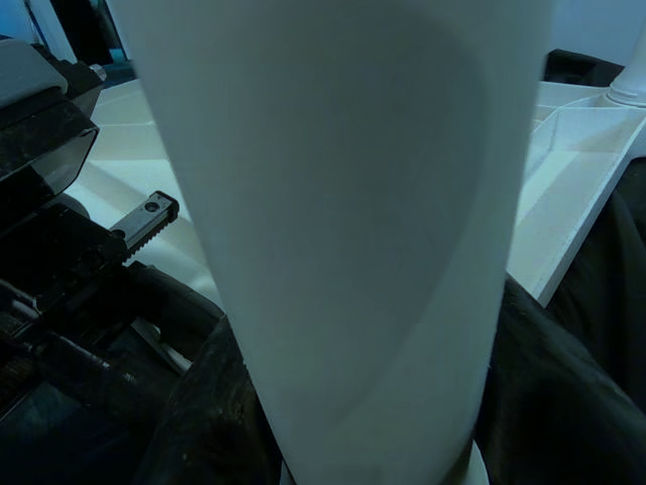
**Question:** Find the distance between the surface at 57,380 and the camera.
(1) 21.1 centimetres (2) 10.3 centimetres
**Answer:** (2)

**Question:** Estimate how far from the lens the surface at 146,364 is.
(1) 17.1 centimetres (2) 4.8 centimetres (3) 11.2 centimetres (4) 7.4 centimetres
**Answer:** (3)

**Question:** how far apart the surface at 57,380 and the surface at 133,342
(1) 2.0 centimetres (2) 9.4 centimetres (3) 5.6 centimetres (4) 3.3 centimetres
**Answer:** (4)

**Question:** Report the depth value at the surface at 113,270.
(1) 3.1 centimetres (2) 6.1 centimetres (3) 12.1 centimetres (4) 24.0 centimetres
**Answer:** (3)

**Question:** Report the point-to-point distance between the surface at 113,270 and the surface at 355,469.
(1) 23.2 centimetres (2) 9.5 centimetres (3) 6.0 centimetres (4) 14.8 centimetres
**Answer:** (2)

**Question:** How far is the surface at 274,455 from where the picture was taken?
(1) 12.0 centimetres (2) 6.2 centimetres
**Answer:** (2)

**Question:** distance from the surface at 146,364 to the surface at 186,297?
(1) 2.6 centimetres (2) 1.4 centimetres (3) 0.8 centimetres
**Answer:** (1)

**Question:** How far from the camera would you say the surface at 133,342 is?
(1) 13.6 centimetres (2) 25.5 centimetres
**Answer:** (1)

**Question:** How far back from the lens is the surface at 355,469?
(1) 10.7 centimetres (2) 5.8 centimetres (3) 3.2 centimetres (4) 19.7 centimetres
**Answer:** (2)

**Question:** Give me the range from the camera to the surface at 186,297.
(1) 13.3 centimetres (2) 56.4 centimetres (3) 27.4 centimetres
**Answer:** (1)

